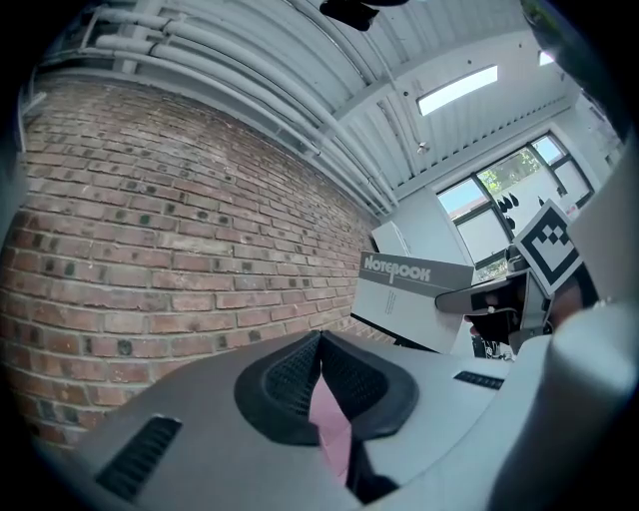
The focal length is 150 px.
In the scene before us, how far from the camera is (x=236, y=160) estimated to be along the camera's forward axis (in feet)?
2.176

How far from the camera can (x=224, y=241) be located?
0.479 m

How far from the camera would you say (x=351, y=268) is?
3.586 ft

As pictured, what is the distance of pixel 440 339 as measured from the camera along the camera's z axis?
169 mm

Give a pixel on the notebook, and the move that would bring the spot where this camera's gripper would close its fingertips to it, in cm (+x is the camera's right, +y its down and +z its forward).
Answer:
(413, 299), offset (14.6, 1.8, 10.2)

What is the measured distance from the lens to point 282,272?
0.615m

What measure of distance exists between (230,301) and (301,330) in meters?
0.295

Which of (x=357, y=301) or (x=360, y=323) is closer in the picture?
(x=357, y=301)

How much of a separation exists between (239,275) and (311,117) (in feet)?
5.303

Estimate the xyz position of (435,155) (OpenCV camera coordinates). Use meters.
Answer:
(2.004, -1.715, 1.884)

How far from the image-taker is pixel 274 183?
0.821 metres

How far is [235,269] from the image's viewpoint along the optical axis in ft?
1.544

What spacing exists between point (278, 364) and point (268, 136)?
147.8cm

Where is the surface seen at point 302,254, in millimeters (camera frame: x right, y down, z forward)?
(-80, -9, 754)

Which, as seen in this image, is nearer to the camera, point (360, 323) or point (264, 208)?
point (264, 208)

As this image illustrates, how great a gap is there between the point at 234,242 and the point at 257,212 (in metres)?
0.203

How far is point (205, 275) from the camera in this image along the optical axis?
15.33 inches
